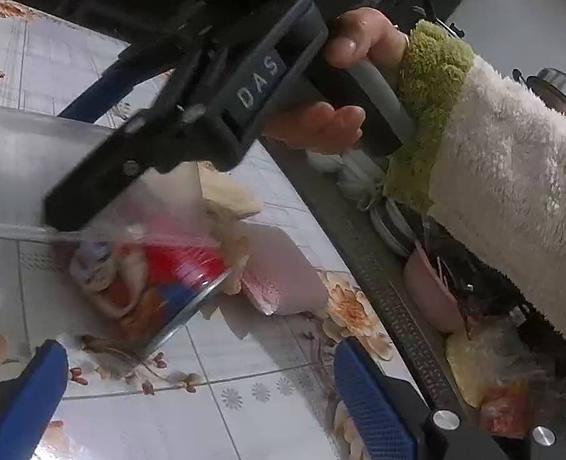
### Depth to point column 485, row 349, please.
roughly 29.1in

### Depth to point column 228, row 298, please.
roughly 10.8in

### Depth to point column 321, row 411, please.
roughly 10.0in

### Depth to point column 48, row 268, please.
roughly 7.2in

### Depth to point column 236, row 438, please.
roughly 7.5in

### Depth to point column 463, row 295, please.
roughly 29.7in

